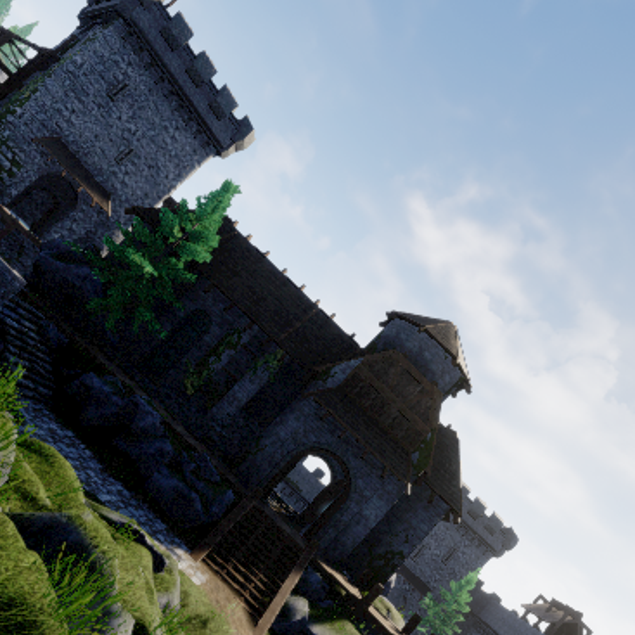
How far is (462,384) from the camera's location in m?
30.4

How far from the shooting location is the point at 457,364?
28.0m

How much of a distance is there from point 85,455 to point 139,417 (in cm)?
275

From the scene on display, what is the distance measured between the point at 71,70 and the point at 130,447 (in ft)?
97.8

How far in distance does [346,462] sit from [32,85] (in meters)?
32.1

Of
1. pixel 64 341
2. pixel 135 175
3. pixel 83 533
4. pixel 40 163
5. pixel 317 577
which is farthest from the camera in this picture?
pixel 135 175

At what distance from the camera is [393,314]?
30.5 metres

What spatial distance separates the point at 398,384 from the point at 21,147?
29.9 m

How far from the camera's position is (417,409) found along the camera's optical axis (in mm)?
24617

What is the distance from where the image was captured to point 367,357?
2509 centimetres

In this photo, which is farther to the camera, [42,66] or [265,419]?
[42,66]

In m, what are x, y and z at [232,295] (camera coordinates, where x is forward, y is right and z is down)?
(28.39, -4.03, -0.86)

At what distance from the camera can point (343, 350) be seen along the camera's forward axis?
29203 millimetres

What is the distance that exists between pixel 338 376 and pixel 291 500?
39.8m

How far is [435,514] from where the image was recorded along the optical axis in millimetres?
26174

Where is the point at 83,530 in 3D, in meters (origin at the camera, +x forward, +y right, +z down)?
(8.20, -3.46, 3.22)

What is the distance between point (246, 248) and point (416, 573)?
41.8 metres

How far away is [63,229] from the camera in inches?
1645

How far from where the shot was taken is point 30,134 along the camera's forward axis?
39636 millimetres

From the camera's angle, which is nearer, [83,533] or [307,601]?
[83,533]

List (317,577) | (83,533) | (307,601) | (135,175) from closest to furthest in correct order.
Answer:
(83,533) → (307,601) → (317,577) → (135,175)

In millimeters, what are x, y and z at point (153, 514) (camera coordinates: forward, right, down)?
(17416, -5201, 6376)

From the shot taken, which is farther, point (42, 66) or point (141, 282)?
point (42, 66)
